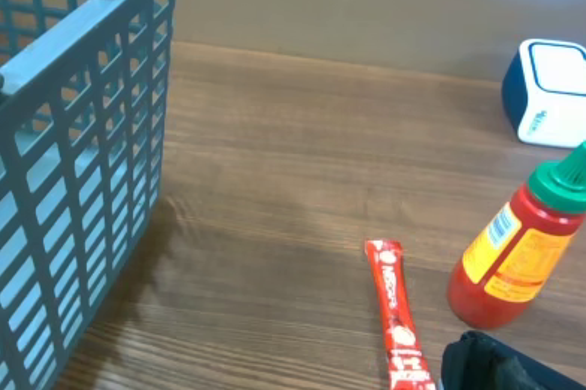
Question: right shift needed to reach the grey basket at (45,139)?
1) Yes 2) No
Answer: 2) No

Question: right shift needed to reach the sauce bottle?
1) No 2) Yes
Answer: 2) Yes

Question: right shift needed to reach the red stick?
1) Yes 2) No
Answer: 1) Yes

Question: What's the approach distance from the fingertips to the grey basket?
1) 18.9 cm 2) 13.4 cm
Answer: 2) 13.4 cm

